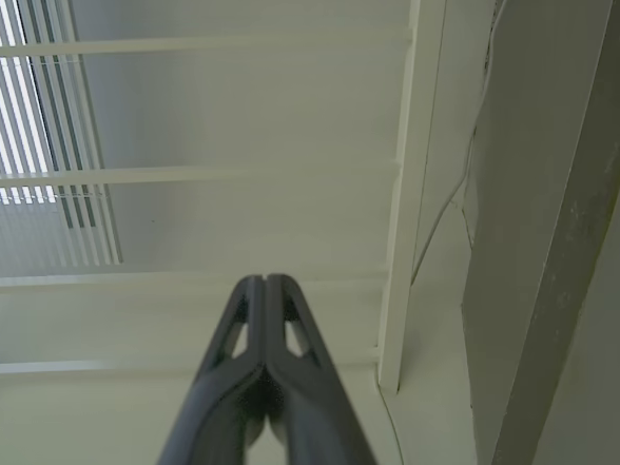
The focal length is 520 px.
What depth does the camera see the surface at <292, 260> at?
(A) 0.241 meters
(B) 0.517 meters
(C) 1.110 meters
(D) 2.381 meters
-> C
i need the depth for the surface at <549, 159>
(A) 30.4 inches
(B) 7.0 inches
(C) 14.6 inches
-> A
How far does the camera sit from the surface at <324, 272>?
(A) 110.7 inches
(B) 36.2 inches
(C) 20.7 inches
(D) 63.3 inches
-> B
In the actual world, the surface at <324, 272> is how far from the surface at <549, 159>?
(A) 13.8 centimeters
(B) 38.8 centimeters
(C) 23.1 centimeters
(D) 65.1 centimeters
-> B
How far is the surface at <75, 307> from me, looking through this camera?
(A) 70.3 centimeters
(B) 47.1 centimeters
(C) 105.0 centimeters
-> C
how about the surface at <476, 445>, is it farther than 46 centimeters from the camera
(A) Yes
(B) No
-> A
